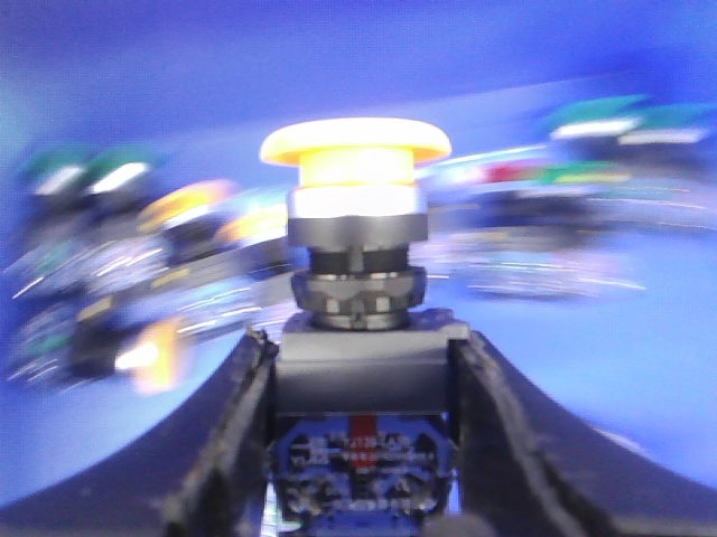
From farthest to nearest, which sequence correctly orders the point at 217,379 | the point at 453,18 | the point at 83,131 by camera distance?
the point at 83,131
the point at 453,18
the point at 217,379

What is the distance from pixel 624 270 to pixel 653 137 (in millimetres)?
79

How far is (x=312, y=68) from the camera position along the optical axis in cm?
30.0

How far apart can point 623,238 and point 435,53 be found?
15.8 cm

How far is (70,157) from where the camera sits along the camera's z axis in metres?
0.310

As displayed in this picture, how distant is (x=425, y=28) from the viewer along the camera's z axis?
0.290 m

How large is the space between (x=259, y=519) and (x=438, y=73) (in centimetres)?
28.7

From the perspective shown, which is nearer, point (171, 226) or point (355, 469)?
point (355, 469)

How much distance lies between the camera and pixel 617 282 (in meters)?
0.326

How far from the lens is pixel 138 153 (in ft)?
1.106

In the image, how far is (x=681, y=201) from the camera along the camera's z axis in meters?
0.313

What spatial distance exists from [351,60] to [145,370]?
19.4 cm

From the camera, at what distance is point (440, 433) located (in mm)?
104

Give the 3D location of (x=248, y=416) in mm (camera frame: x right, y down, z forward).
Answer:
(-17, 26, 83)

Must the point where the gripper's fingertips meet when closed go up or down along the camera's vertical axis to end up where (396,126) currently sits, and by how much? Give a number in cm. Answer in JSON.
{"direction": "up", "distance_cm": 5.6}

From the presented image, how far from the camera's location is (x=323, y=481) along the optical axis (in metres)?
0.103

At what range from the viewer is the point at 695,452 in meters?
0.294

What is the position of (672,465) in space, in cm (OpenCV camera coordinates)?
(16.4, 11.5, 29.1)

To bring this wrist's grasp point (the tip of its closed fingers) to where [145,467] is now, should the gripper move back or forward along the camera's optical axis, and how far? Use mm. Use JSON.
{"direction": "back", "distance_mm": 51}

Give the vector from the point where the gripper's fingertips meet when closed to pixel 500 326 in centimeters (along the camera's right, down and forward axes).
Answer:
(8.1, 1.3, 20.0)

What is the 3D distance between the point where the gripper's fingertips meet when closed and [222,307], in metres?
0.184

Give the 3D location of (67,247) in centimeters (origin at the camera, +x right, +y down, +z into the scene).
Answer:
(-15.2, 0.1, 29.0)

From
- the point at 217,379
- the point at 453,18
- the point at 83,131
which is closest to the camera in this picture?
the point at 217,379

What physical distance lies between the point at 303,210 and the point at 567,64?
11.80 inches

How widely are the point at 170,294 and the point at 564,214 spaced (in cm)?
21.8

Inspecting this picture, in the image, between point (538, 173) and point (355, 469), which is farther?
point (538, 173)

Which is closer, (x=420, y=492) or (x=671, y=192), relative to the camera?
(x=420, y=492)
